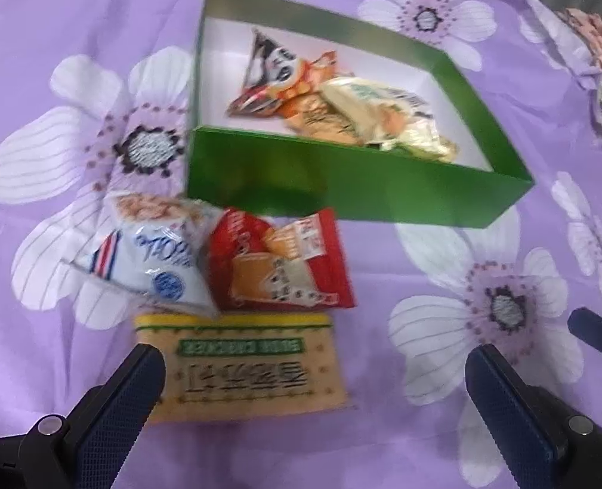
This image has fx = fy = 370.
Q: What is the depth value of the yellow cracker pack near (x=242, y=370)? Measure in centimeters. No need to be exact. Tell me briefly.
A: Close to 16 cm.
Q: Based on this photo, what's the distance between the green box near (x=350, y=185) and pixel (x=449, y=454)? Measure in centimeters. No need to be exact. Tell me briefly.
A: Approximately 18 cm.
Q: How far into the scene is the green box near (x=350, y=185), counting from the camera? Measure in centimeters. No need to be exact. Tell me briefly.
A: Close to 22 cm.
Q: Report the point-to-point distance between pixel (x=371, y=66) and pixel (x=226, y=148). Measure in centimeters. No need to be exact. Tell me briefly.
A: Somewhere around 26 cm.
